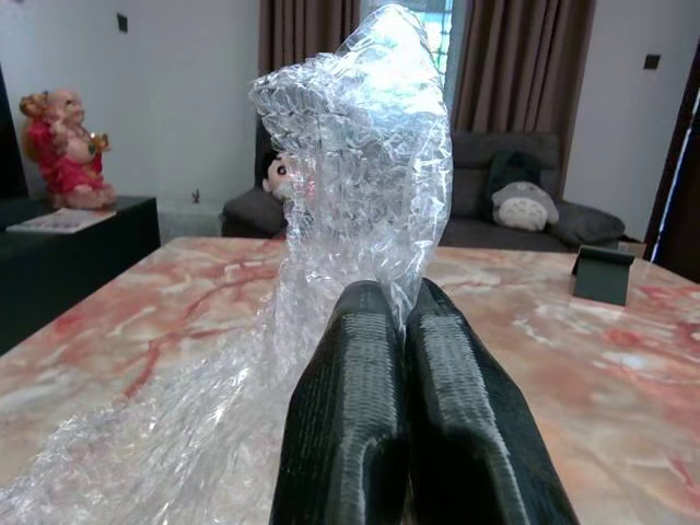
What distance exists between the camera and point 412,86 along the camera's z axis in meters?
0.116

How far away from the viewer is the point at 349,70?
0.127 m

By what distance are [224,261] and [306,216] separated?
0.582 m

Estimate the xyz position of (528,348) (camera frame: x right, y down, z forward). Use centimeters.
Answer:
(18.7, 9.2, 46.6)

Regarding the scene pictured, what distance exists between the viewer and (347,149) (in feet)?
0.396

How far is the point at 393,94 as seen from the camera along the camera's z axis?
117 millimetres

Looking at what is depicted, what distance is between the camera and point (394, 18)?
128 millimetres

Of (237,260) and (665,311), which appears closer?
(665,311)

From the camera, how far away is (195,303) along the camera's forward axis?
0.538 metres

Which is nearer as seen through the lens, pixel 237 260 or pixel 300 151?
pixel 300 151

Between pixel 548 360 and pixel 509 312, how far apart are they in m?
0.113

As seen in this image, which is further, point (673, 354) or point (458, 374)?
point (673, 354)

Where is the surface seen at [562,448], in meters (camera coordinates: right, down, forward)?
(0.156, 0.138, 0.324)

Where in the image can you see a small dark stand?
(603, 273)

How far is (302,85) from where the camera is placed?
5.18 inches

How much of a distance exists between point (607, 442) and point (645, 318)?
11.34 inches

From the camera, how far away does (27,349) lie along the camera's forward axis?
1.395ft

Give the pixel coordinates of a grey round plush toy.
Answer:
(522,203)

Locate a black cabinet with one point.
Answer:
[66,257]

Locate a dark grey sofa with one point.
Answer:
[515,224]

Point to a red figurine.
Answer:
[63, 150]

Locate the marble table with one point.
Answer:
(614, 372)

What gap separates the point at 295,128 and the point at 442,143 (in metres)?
0.049
